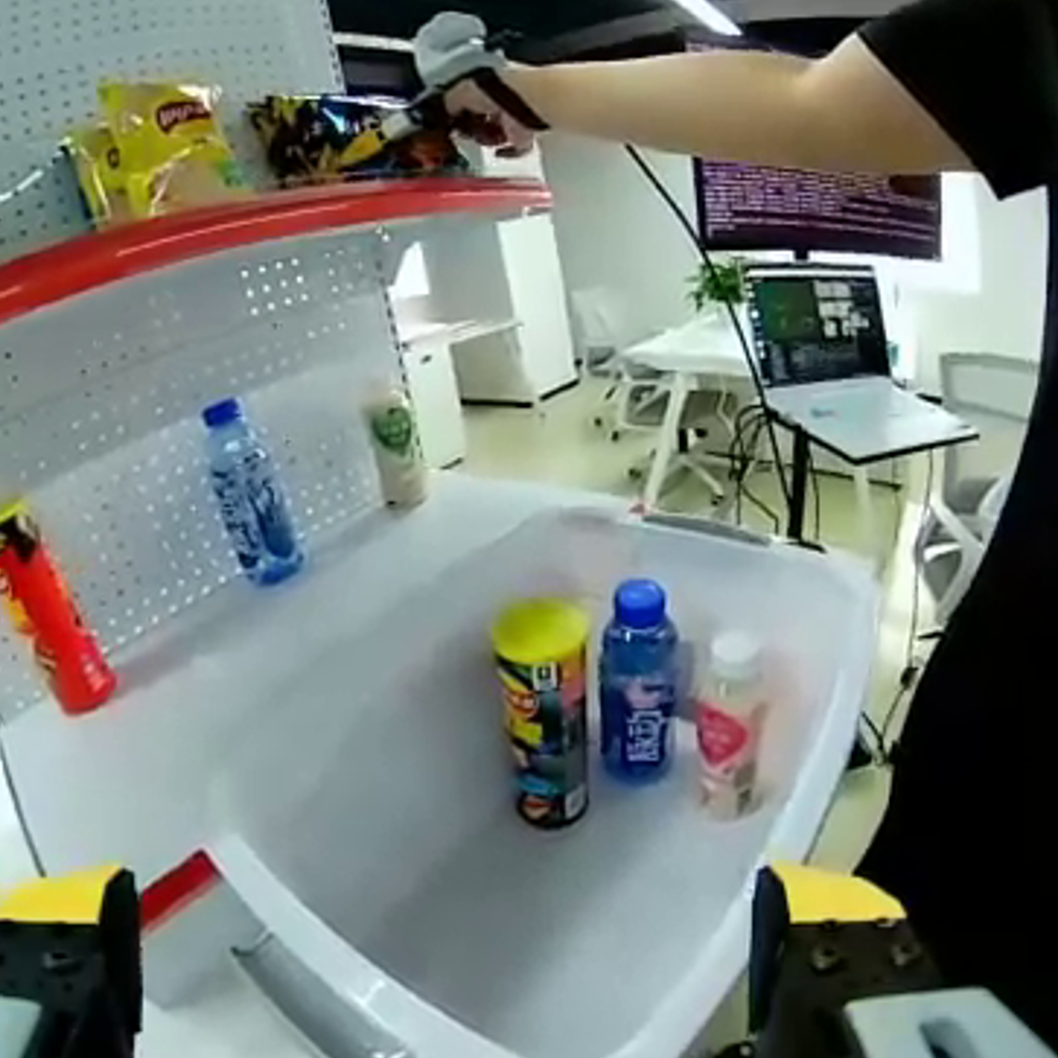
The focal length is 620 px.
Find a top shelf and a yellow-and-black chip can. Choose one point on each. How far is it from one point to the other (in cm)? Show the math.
Top shelf: at (74, 266), depth ≈ 28.2 cm
Yellow-and-black chip can: at (543, 712), depth ≈ 43.7 cm
Difference in the image plane ≈ 40.7 cm
Depth difference = 43.7 - 28.2 = 15.5 cm
Straight-line distance = √(difference in the image plane² + depth difference²) = √(40.7² + 15.5²) = 43.6 cm
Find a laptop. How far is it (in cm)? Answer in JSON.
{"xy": [826, 339], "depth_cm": 87.6}
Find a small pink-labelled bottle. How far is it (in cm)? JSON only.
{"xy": [733, 724], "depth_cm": 42.2}
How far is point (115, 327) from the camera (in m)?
0.555
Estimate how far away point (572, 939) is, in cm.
41.5
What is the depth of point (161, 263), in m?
0.320
